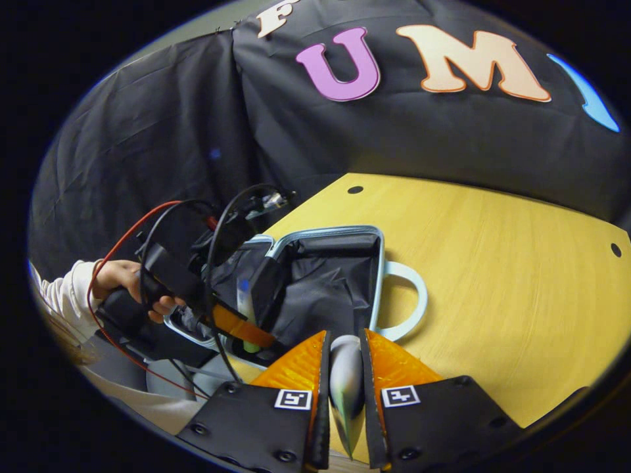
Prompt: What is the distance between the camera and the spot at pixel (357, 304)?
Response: 33.1 centimeters

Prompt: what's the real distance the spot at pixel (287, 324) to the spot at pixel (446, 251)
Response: 35.4 centimeters

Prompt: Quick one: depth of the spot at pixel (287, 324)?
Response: 35.0 centimeters

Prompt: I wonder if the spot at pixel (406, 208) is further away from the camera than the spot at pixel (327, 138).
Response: no

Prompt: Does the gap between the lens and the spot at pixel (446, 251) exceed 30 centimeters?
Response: yes

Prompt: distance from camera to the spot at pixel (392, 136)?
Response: 57.2 centimeters

